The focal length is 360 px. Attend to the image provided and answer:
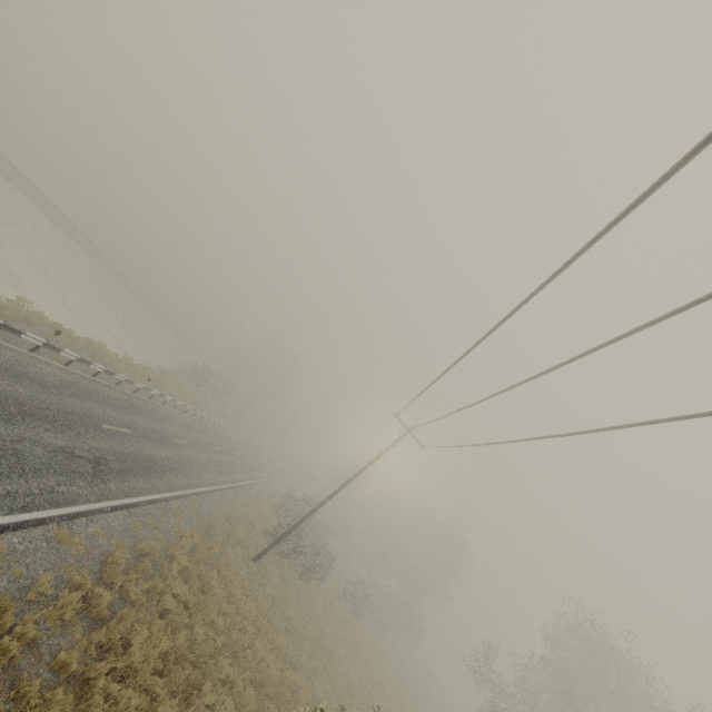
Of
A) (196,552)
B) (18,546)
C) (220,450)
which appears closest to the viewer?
(18,546)

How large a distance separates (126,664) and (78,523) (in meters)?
4.05

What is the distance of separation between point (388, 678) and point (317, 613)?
11.3 metres

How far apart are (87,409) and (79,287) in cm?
2261

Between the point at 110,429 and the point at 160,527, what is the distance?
4828mm

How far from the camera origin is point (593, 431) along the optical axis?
655 centimetres

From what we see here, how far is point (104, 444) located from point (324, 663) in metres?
15.7

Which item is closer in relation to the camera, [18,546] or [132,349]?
[18,546]

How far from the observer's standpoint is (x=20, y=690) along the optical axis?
241 inches

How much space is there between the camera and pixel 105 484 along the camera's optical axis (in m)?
12.4

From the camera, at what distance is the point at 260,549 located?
863 inches

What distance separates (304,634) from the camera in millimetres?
18891

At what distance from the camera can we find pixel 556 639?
70.7 feet

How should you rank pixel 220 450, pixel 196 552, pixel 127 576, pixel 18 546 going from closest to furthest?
pixel 18 546 → pixel 127 576 → pixel 196 552 → pixel 220 450

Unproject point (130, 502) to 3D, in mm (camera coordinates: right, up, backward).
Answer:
(-8360, -5429, -13211)

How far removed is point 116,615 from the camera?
9.20 m

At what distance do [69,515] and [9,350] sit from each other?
7210 millimetres

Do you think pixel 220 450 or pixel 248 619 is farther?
pixel 220 450

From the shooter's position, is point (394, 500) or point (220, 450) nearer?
point (220, 450)
